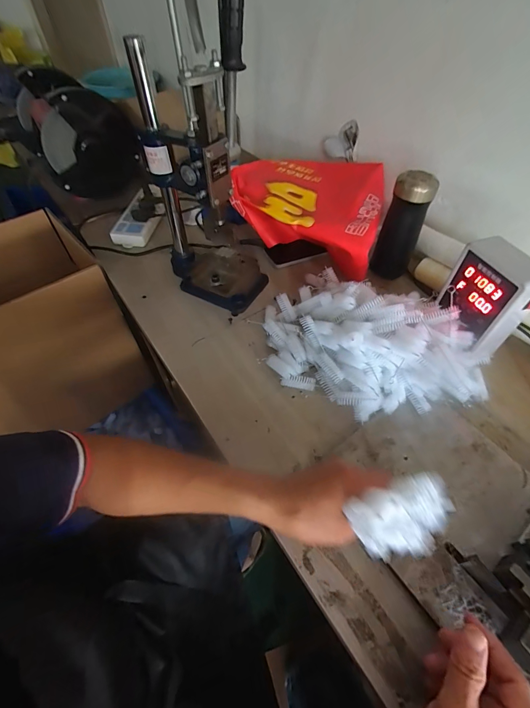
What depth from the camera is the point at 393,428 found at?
47.1 centimetres

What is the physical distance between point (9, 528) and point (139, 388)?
2.452 ft

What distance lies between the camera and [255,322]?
0.607m

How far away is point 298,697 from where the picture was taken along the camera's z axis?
28.86 inches

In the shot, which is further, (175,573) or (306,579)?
(175,573)

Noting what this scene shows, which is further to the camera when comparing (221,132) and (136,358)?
(136,358)

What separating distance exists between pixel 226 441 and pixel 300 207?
0.478 metres

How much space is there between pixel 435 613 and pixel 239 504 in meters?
0.228

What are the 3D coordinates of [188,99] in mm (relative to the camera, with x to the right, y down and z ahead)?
(-94, -320, 391)

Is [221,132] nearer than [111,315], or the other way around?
[221,132]

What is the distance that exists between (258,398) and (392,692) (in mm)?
334

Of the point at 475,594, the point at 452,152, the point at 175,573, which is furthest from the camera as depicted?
the point at 452,152

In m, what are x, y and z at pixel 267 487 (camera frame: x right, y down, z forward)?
(0.004, 0.134, 0.352)

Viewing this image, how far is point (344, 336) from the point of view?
475 mm

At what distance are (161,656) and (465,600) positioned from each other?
36.6cm

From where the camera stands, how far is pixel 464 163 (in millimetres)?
600

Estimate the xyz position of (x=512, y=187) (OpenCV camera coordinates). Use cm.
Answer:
(43.9, -29.6, 55.1)

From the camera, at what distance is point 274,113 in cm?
100.7

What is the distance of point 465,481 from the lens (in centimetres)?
43.2

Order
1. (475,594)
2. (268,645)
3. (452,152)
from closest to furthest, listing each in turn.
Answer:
(475,594)
(452,152)
(268,645)

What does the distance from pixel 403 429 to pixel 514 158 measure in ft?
1.648

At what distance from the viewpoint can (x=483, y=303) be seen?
478mm

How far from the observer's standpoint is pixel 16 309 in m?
0.605
